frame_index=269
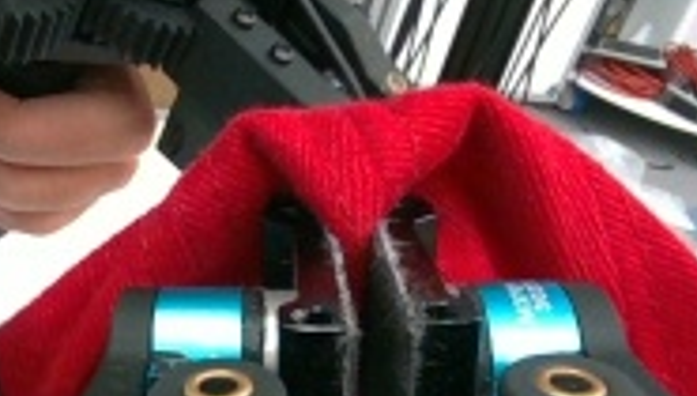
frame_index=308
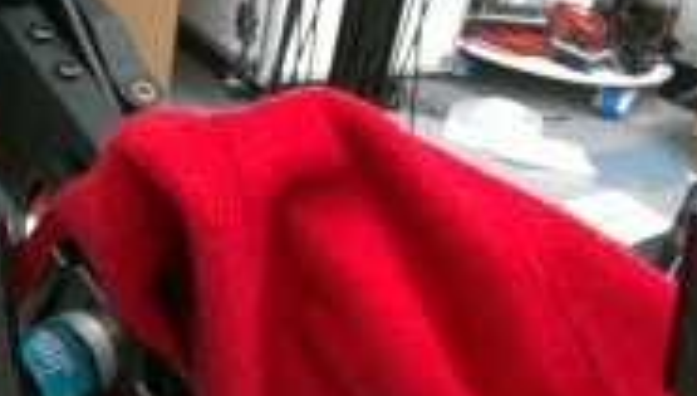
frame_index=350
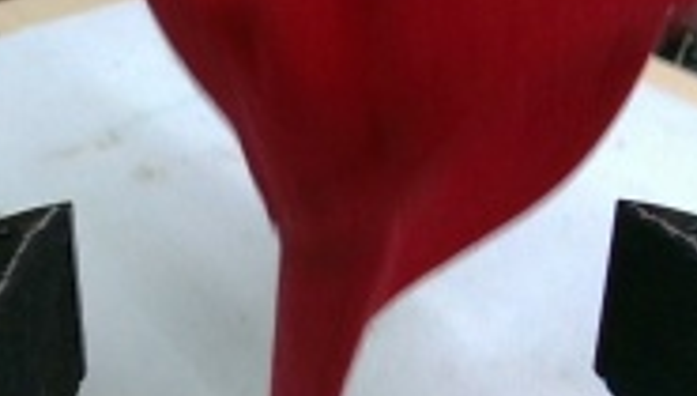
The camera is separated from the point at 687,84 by 51.0 centimeters.
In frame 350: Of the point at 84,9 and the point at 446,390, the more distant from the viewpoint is the point at 84,9.
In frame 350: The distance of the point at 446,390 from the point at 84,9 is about 39.6 centimeters.
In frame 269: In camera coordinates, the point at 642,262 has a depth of 10.4 centimeters.
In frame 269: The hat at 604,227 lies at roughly 10.6 centimeters from the camera.
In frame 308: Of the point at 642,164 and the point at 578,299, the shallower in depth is the point at 578,299.
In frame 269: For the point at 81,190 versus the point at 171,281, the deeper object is the point at 81,190.
